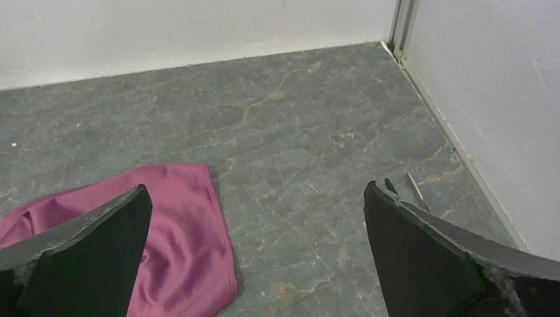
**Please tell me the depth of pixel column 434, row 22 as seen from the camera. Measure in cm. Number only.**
60.5

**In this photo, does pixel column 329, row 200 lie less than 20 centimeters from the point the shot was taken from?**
No.

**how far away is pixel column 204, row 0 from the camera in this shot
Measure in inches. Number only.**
24.5

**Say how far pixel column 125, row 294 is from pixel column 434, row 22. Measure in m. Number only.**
0.625

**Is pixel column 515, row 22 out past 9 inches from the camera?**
Yes.

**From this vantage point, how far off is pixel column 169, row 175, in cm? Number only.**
49.7

